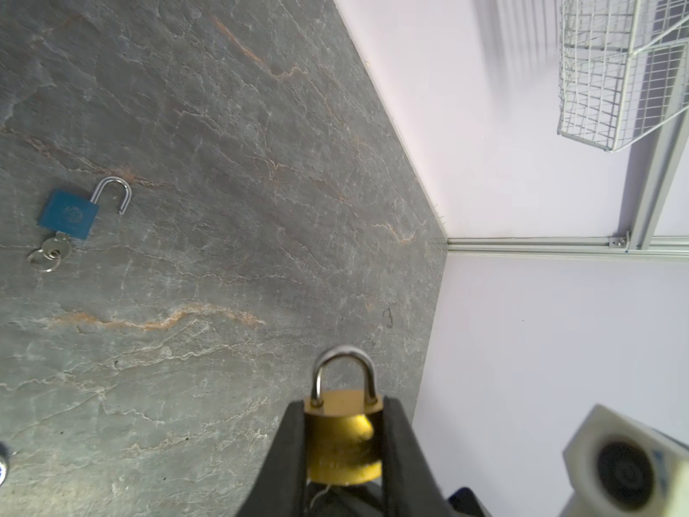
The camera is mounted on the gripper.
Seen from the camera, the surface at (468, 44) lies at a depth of 436 millimetres.
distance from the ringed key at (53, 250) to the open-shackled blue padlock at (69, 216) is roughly 22 millimetres
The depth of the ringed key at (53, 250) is 184 millimetres.
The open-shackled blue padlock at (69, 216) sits 186 millimetres from the camera.
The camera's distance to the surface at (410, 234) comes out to 626 millimetres.
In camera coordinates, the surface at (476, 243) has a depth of 826 millimetres.
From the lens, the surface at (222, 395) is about 289 millimetres away.
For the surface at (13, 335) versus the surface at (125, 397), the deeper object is the surface at (125, 397).
